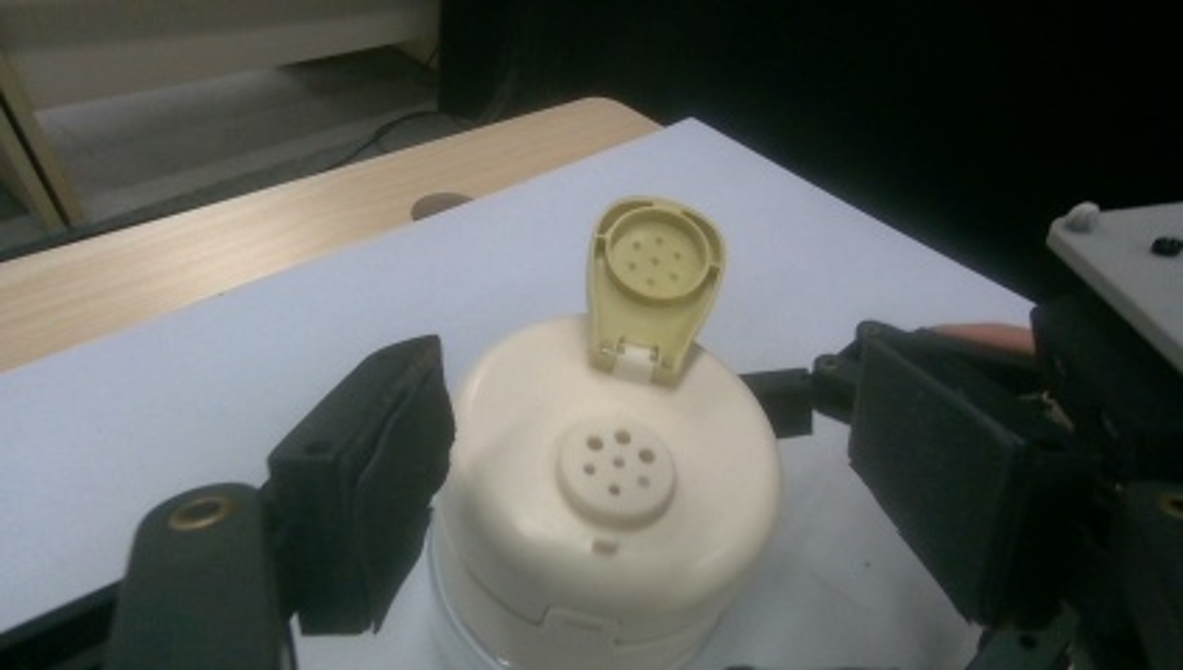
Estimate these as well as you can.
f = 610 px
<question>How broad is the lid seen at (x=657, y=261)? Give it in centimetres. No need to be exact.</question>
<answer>About 3 centimetres.</answer>
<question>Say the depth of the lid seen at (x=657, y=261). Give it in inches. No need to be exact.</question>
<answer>About 6 inches.</answer>
